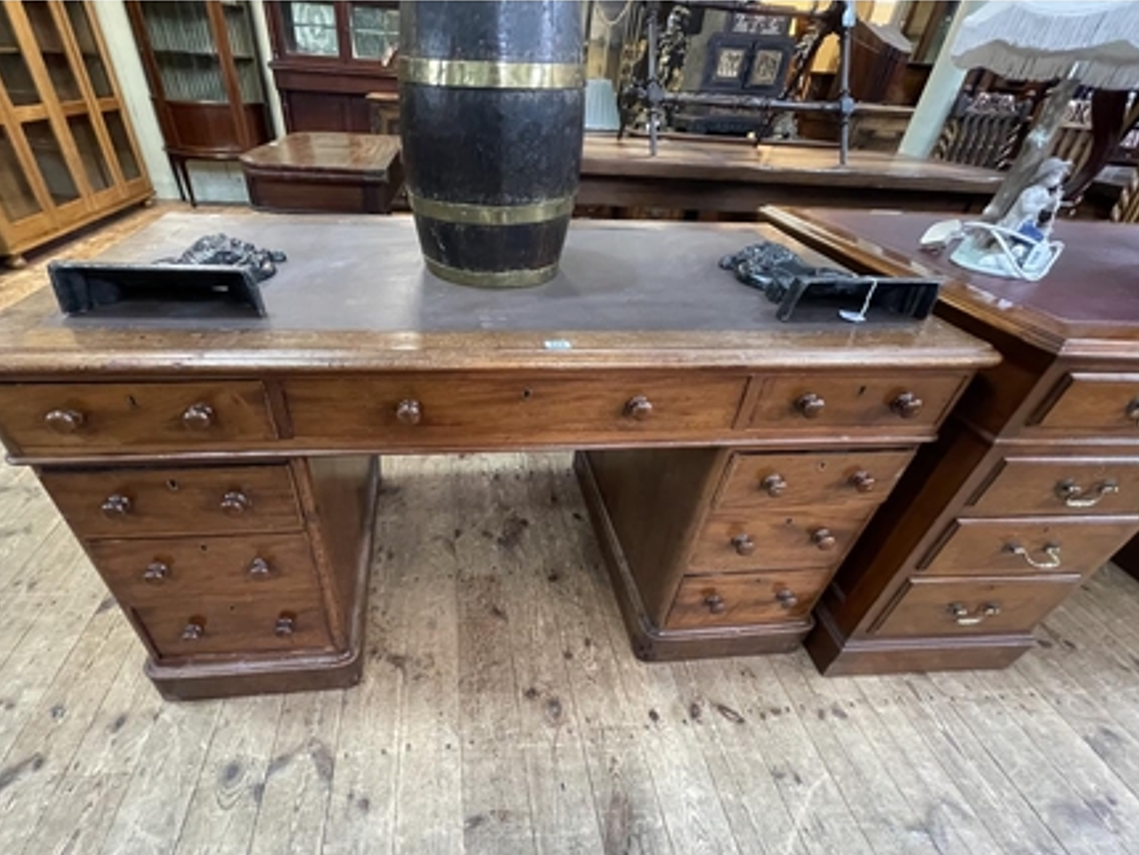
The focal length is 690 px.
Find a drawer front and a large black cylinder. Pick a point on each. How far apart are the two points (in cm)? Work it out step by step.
Drawer front: pixel (512, 408), depth ~ 106.5 cm
Large black cylinder: pixel (491, 133), depth ~ 98.7 cm
Offset in the image plane ~ 38.7 cm
Depth offset = 106.5 - 98.7 = 7.8 cm
Total distance = sqrt(offset in the image plane**2 + depth offset**2) = sqrt(38.7**2 + 7.8**2) = 39.5 cm
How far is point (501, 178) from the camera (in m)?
1.03
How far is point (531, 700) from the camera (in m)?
1.51
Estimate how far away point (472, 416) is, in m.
1.06
